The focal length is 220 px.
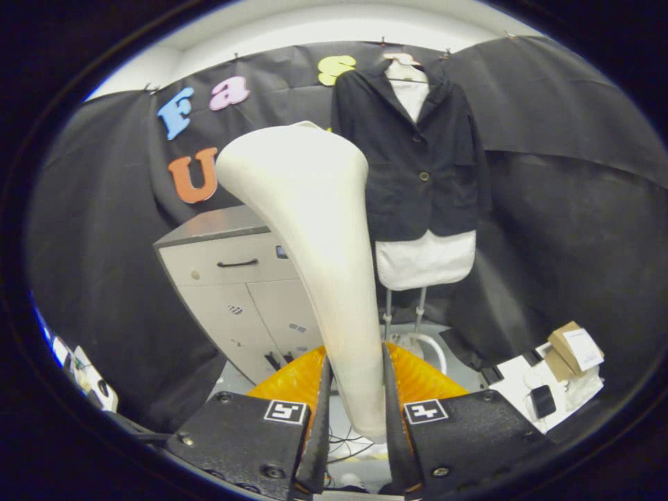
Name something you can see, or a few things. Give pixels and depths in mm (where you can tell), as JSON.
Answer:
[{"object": "black jacket", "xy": [422, 163], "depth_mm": 389}, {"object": "grey cabinet", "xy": [237, 278], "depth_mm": 391}, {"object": "cream garment steamer", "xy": [317, 236]}, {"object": "white shirt", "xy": [425, 259], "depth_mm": 474}, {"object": "cardboard box", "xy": [575, 348]}]

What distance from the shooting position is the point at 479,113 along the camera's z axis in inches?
20.38

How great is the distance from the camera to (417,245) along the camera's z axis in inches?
18.15

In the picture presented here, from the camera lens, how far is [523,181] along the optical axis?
469 millimetres

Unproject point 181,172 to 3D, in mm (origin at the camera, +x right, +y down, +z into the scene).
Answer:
(-714, -402, 781)

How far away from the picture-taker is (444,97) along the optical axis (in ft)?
1.058

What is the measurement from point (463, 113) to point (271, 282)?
1.897 feet

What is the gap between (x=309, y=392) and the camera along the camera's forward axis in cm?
8.0

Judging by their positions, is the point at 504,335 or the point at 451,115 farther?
the point at 504,335

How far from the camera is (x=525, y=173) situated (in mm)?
450

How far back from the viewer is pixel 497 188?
59.2 centimetres

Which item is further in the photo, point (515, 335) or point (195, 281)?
point (515, 335)

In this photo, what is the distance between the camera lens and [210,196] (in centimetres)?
85.0

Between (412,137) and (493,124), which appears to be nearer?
(412,137)

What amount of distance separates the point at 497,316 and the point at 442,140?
67.7cm

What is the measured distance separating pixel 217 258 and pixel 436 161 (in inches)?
18.64

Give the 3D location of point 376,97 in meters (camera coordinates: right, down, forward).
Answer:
(0.071, -0.353, 0.338)

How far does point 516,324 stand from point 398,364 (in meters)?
0.765
